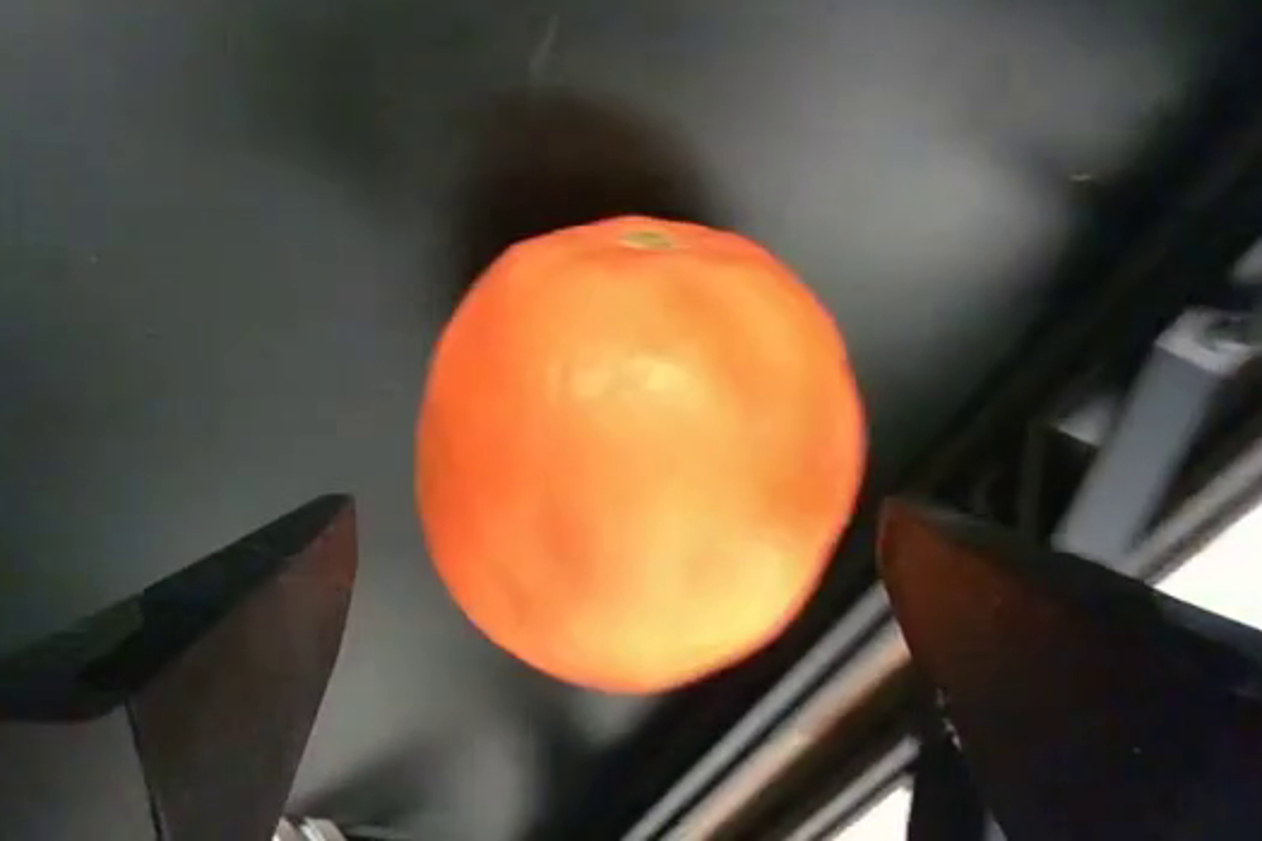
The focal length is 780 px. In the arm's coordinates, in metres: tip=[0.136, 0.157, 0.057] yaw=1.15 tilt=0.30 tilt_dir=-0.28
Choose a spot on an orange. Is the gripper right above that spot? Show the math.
Orange: at (640, 445)
Going straight down, the gripper lands at: (636, 538)
Gap right in the image ≈ -0.001 m
Gap up in the image ≈ 0.014 m
Image right, in the arm's axes = (cos(yaw), sin(yaw)) = (cos(1.15), sin(1.15)) = (0.408, 0.913)
Image up, in the arm's axes = (-sin(yaw), cos(yaw)) = (-0.913, 0.408)
Move = gap right × image right + gap up × image up = -0.001 × (0.408, 0.913) + 0.014 × (-0.913, 0.408) = (-0.013, 0.005) m
New position = tip + move = (0.136, 0.157) + (-0.013, 0.005) = (0.123, 0.162) m
Length of the move = √((-0.013)² + 0.005²) = 0.014 m
Lined up (within 0.02 m)? 0.014 < 0.02, so yes
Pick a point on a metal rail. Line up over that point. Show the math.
Metal rail: at (1145, 460)
Going straight down, the gripper lands at: (636, 538)
Gap right in the image ≈ 0.119 m
Gap up in the image ≈ -0.030 m (measured in the arm's xy plane; from this camera angle, the point appears above the landing spot)
Image right, in the arm's axes = (cos(yaw), sin(yaw)) = (cos(1.15), sin(1.15)) = (0.408, 0.913)
Image up, in the arm's axes = (-sin(yaw), cos(yaw)) = (-0.913, 0.408)
Move = gap right × image right + gap up × image up = 0.119 × (0.408, 0.913) + (-0.030) × (-0.913, 0.408) = (0.076, 0.096) m
New position = tip + move = (0.136, 0.157) + (0.076, 0.096) = (0.212, 0.253) m
Length of the move = √(0.076² + 0.096²) = 0.122 m
Lined up before the move (within 0.02 m)? 0.122 ≥ 0.02, so no
